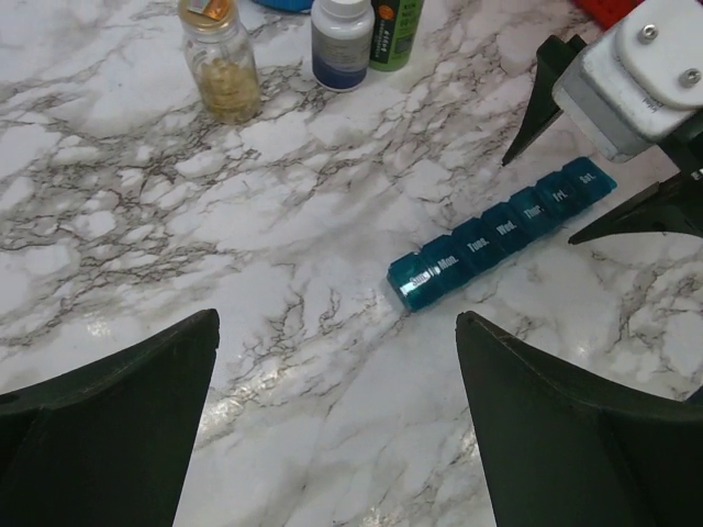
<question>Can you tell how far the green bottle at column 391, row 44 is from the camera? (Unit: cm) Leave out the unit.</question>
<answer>36.9</answer>
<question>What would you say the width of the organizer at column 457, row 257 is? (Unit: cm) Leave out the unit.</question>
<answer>3.9</answer>
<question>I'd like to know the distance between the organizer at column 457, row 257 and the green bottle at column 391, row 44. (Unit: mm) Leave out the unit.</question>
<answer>196</answer>
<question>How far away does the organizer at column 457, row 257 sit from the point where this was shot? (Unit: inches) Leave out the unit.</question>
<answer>12.7</answer>
